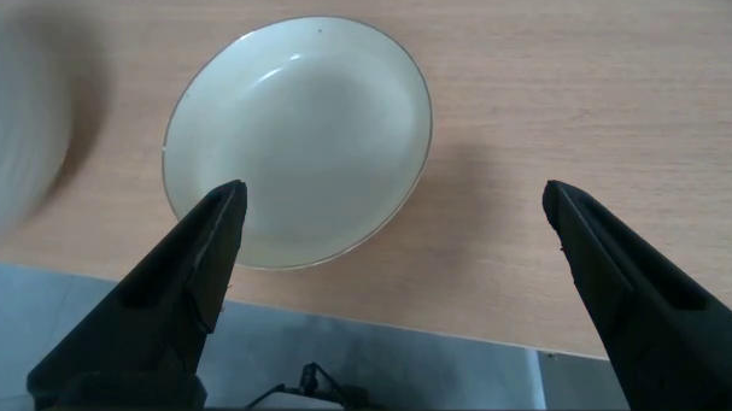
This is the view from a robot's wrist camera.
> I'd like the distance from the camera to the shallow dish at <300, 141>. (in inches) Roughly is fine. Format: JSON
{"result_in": 9}
